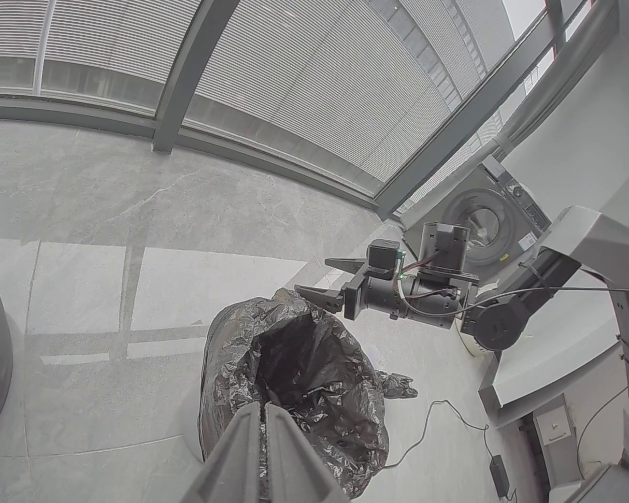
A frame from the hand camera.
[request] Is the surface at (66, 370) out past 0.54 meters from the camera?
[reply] no
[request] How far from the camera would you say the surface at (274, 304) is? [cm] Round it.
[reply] 28 centimeters
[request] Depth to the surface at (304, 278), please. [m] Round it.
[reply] 0.79 meters
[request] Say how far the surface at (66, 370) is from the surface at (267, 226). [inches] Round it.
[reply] 27 inches
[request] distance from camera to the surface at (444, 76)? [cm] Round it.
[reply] 119 centimeters
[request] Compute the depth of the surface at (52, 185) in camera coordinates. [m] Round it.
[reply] 0.39 meters
